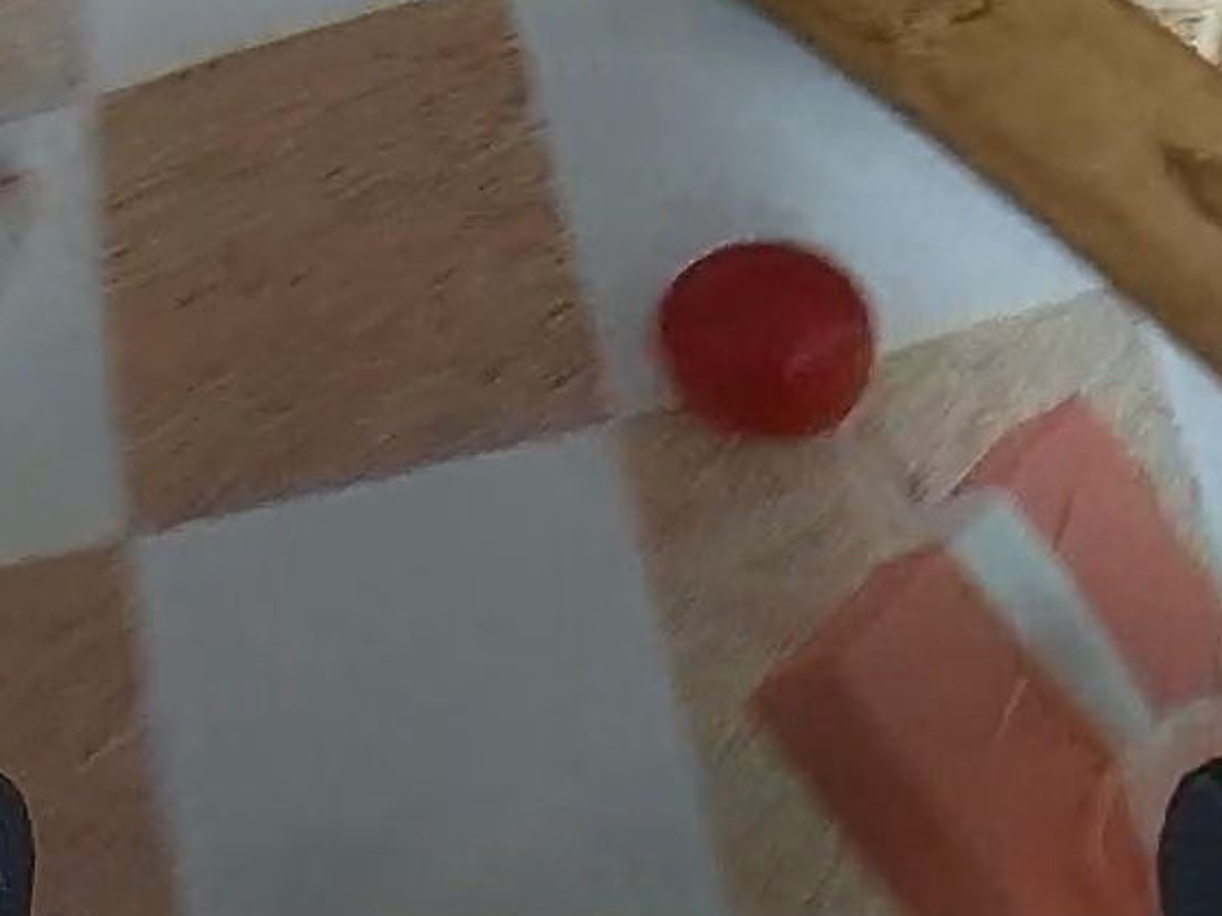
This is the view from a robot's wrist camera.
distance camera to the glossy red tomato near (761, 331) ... 14cm
